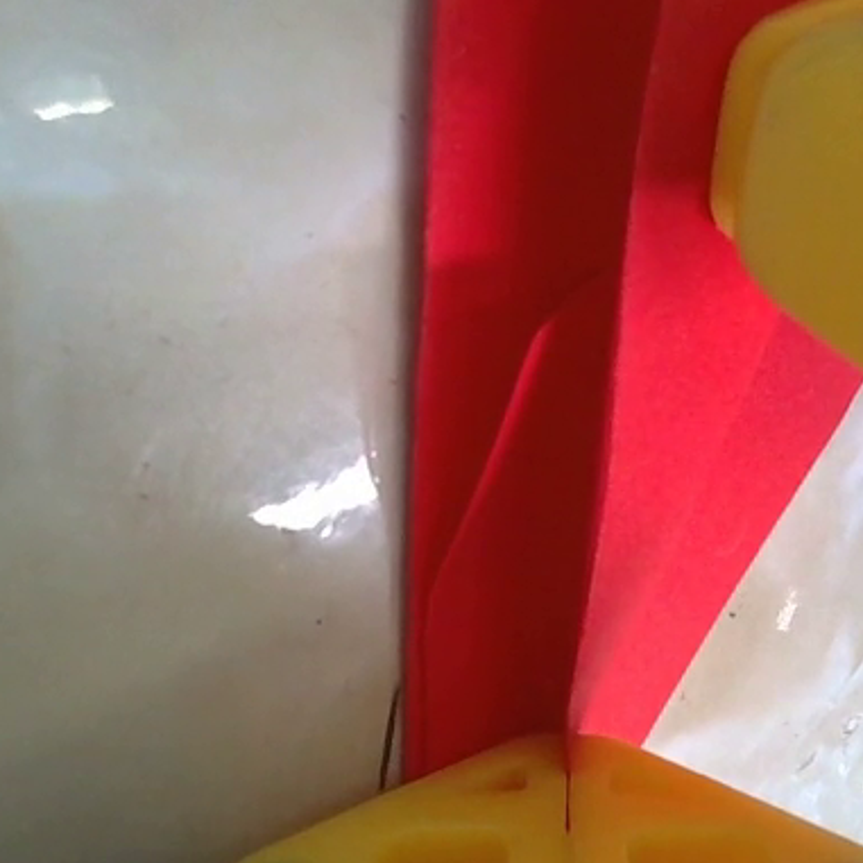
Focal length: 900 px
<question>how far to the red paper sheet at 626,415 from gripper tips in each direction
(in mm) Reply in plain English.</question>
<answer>Relative to the jaws and in their own frame, the red paper sheet at 626,415 is 5 mm to the right, 37 mm up and 11 mm forward.</answer>
